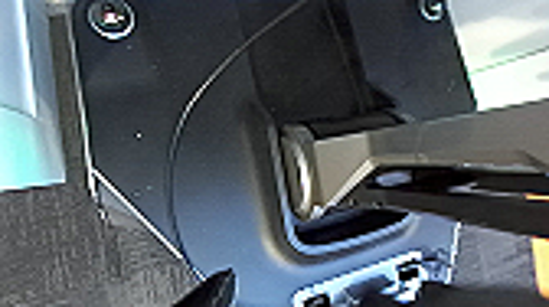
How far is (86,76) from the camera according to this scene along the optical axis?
36.2cm

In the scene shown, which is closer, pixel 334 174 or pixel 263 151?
pixel 334 174

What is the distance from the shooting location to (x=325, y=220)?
0.457 meters

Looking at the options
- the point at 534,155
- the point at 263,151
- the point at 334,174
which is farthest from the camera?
the point at 263,151

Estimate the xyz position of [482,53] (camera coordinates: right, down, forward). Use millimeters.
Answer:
(436, -222, 600)

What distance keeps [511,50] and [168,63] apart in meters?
0.618

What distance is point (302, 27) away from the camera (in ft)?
1.661

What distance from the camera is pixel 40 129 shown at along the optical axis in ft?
1.377

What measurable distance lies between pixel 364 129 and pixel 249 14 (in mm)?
281

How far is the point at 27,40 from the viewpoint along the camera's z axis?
39.7cm

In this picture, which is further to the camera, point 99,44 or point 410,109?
point 410,109

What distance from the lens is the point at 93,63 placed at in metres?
0.366

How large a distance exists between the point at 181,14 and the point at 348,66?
0.280m

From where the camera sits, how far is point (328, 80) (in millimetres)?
493

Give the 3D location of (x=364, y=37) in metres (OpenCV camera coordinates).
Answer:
(0.159, -0.210, 0.495)

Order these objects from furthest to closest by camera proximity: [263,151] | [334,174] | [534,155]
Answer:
1. [263,151]
2. [334,174]
3. [534,155]

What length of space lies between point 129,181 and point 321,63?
352mm

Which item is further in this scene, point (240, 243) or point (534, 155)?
point (240, 243)

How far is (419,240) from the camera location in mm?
463

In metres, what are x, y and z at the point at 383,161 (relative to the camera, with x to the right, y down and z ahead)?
(0.093, 0.000, 0.241)

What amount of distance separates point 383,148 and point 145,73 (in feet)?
1.025

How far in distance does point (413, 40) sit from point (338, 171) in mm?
377

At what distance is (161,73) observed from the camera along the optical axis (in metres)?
0.389
